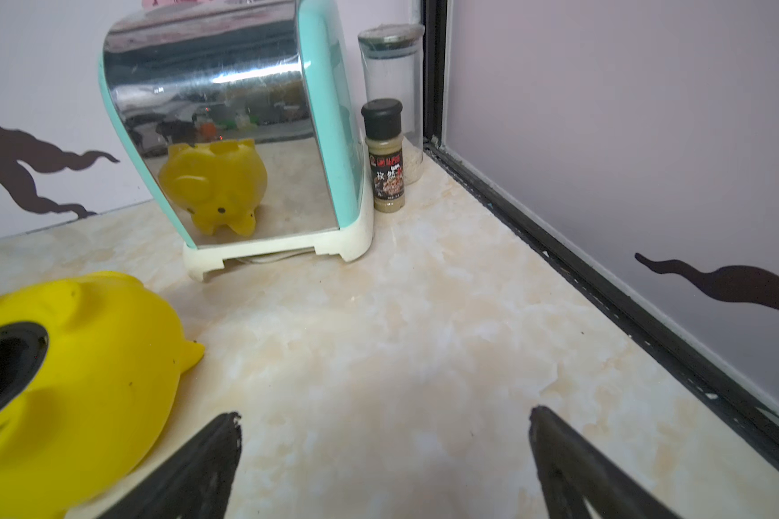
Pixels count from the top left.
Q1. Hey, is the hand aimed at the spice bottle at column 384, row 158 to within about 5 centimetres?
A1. Yep.

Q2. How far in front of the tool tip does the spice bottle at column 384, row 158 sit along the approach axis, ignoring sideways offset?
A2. 10.4 inches.

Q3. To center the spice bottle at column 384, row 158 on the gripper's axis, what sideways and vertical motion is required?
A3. Left: 0.1 inches; up: 1.3 inches.

